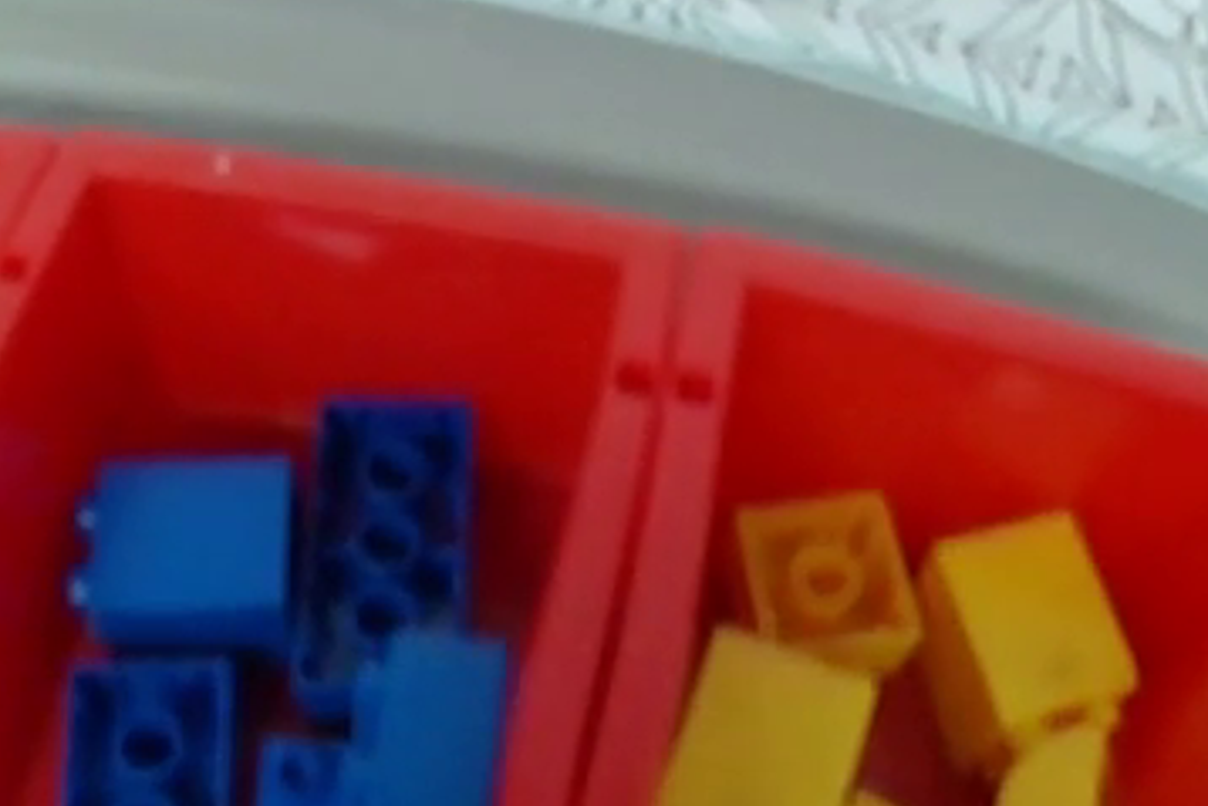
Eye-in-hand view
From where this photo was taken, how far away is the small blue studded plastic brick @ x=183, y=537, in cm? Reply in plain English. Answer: The distance from the camera to the small blue studded plastic brick @ x=183, y=537 is 26.4 centimetres.
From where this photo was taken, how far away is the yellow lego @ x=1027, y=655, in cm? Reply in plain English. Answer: The distance from the camera to the yellow lego @ x=1027, y=655 is 24.8 centimetres.
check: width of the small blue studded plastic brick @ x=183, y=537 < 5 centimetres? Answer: yes
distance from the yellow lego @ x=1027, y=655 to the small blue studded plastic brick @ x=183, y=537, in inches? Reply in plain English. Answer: The distance of the yellow lego @ x=1027, y=655 from the small blue studded plastic brick @ x=183, y=537 is about 6.3 inches.
